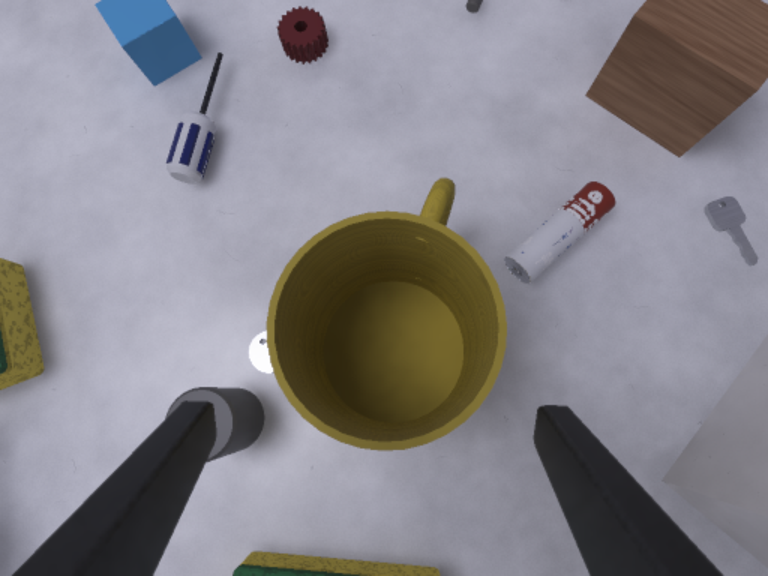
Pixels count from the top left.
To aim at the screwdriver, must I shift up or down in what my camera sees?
up
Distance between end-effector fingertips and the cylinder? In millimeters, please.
143 mm
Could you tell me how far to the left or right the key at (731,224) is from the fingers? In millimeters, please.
right by 211 mm
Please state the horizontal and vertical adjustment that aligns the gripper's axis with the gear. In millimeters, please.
left by 49 mm; up by 122 mm
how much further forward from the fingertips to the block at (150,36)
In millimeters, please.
237 mm
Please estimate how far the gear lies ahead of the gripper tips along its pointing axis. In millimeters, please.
255 mm
